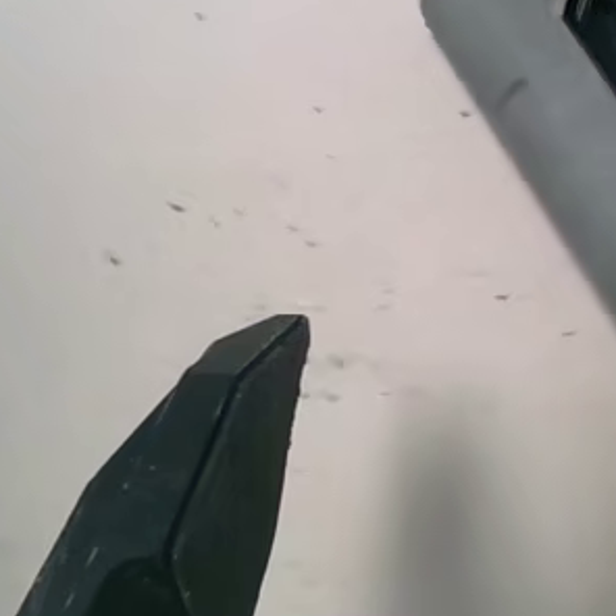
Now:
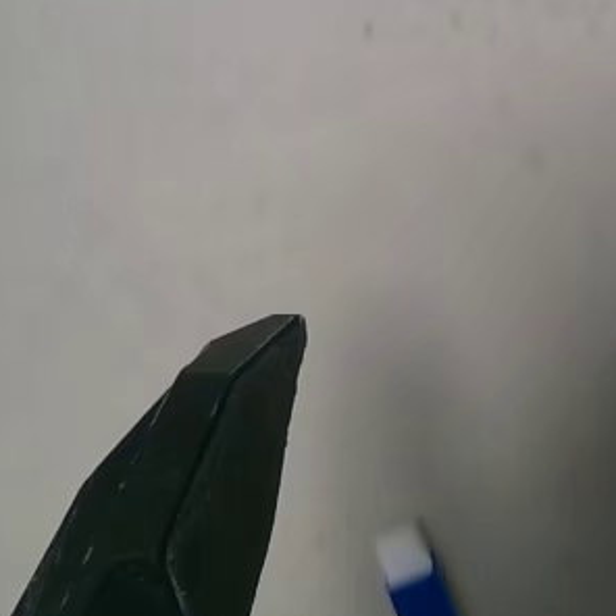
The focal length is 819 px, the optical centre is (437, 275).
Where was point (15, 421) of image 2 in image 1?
out of view
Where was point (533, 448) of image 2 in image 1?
out of view
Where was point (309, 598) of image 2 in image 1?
out of view
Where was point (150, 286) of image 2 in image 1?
out of view
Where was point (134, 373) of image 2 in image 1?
out of view
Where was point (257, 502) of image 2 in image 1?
on the gripper
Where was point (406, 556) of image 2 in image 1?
out of view
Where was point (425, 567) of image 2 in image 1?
out of view
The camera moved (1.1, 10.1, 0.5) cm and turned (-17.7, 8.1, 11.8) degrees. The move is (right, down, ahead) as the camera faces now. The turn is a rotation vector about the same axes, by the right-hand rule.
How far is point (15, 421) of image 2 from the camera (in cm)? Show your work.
In image 1: out of view, so can't triangulate
Estimated depth: about 18.0 cm
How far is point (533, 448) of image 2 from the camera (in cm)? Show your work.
In image 1: out of view, so can't triangulate
Estimated depth: about 19.2 cm
